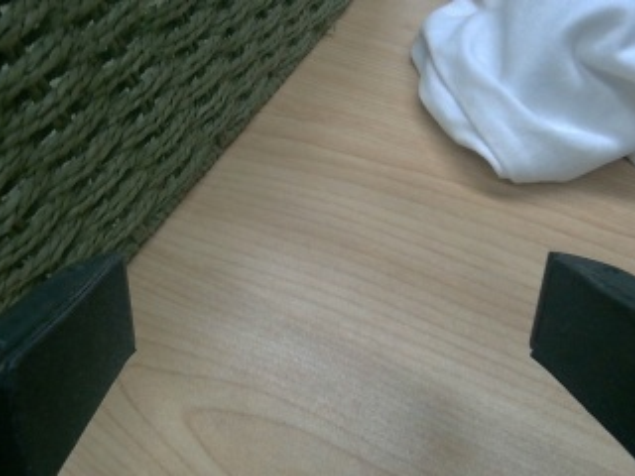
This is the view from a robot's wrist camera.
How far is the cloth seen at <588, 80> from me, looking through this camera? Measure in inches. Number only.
6.3

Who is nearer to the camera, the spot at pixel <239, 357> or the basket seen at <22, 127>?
basket seen at <22, 127>

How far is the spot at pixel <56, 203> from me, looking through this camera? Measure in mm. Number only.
118

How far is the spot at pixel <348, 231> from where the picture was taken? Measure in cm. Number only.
16.7

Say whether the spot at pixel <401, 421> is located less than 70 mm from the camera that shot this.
No

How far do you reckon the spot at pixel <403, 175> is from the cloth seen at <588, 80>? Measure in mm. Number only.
72

